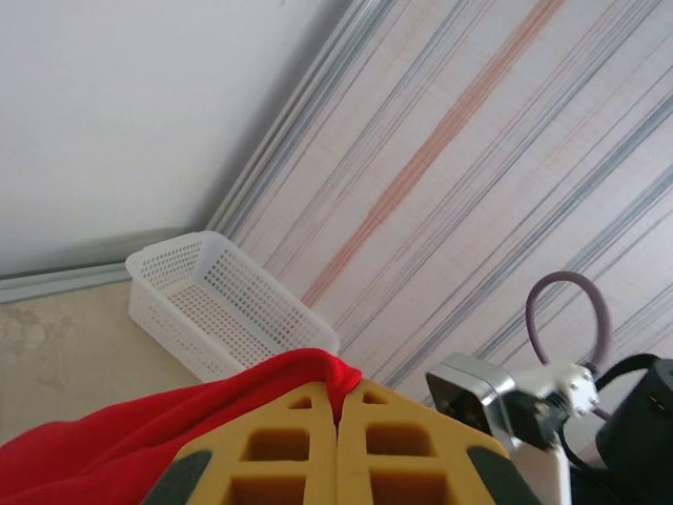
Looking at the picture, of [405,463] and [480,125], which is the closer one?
[405,463]

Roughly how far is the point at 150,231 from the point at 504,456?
0.88 meters

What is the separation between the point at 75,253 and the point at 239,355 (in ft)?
1.12

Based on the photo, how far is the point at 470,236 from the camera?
0.70 metres

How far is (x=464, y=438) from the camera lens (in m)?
0.07

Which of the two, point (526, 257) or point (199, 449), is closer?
point (199, 449)

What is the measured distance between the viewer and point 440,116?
69.6 centimetres

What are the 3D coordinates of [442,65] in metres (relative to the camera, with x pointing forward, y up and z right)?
(0.686, 0.310, 0.185)

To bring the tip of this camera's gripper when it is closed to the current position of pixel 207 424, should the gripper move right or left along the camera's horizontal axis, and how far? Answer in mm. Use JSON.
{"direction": "left", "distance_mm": 32}

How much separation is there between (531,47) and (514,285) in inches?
14.80

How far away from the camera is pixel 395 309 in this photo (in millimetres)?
760

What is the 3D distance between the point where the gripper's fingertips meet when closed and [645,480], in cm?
20.8

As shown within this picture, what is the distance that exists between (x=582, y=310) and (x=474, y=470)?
693 millimetres

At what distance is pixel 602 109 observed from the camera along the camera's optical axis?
60.4cm

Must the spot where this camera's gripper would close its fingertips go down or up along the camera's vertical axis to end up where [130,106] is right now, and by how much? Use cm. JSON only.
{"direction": "up", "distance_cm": 24.4}

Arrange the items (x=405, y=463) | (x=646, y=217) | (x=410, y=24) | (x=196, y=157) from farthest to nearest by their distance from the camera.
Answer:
1. (x=196, y=157)
2. (x=410, y=24)
3. (x=646, y=217)
4. (x=405, y=463)

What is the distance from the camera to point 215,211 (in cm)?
89.5

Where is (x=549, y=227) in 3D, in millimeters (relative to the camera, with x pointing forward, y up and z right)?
(647, 35, 345)

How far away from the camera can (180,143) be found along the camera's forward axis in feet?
2.38

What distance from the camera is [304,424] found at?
72 mm

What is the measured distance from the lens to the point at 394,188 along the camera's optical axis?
740 mm

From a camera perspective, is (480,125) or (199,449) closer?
(199,449)

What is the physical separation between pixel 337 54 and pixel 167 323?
21.54 inches

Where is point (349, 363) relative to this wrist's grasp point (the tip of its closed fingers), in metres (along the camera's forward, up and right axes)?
(0.711, -0.189, 0.033)

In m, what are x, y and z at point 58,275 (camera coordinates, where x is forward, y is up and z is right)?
(0.653, -0.041, -0.441)

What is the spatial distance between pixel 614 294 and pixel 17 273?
3.080ft

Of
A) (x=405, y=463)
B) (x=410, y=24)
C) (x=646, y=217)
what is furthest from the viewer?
(x=410, y=24)
